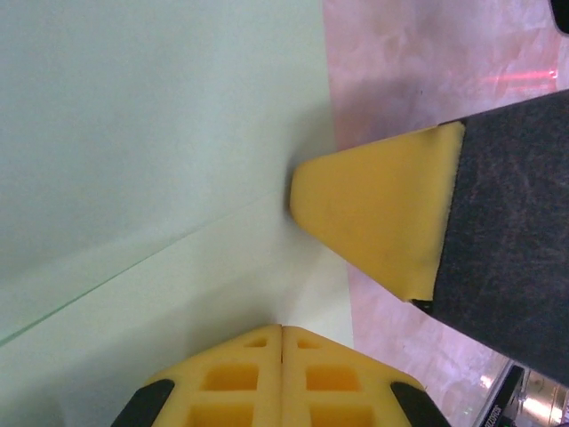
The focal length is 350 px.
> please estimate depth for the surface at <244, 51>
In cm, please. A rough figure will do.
7cm
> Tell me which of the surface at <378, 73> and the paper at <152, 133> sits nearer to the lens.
the paper at <152, 133>
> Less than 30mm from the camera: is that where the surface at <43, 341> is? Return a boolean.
false
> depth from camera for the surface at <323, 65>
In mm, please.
91mm
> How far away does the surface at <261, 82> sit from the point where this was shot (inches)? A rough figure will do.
3in
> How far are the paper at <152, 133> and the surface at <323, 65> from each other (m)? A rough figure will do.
0.05m
